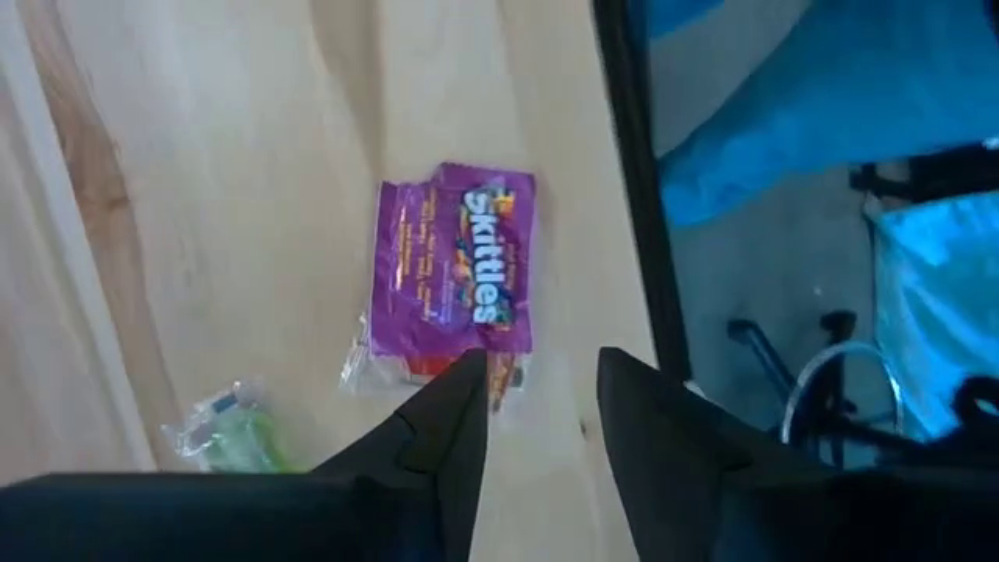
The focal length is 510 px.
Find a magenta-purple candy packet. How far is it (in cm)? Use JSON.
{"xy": [456, 219], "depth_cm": 22.4}
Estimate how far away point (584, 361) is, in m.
0.254
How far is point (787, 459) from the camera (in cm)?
6.1
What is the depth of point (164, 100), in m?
0.185
